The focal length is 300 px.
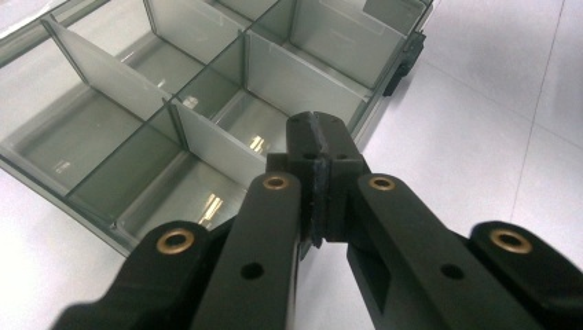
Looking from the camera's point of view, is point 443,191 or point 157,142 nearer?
point 157,142

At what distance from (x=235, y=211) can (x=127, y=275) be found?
0.093 m

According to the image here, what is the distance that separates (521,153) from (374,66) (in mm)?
107

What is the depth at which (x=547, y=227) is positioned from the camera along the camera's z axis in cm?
16.1

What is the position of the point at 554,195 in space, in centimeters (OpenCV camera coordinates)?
(15.3, 1.8, 17.1)

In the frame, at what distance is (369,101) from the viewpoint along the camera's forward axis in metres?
0.125

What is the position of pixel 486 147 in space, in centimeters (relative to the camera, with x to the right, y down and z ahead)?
(11.8, -1.0, 17.8)

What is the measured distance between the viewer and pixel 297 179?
76 millimetres

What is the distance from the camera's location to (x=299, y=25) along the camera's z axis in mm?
175

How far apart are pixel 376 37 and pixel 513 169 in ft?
0.371

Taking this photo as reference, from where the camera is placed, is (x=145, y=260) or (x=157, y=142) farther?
(x=157, y=142)

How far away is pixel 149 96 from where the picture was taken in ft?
0.400

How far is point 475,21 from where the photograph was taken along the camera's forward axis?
0.761 feet

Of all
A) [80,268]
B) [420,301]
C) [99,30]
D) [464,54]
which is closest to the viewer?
[420,301]

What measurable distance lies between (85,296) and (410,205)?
12.6cm

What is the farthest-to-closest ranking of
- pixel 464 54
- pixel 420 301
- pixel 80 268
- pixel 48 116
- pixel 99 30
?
pixel 464 54 > pixel 99 30 > pixel 48 116 > pixel 80 268 > pixel 420 301

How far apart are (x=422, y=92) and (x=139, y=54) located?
0.568 ft

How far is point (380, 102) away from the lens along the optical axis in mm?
181

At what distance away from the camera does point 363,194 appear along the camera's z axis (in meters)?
0.069

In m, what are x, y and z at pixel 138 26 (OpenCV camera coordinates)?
(-0.090, -0.082, 0.176)

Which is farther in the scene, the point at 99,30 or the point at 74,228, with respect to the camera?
the point at 99,30

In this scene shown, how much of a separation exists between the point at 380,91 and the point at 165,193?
0.109 meters

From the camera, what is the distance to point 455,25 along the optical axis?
0.742 ft
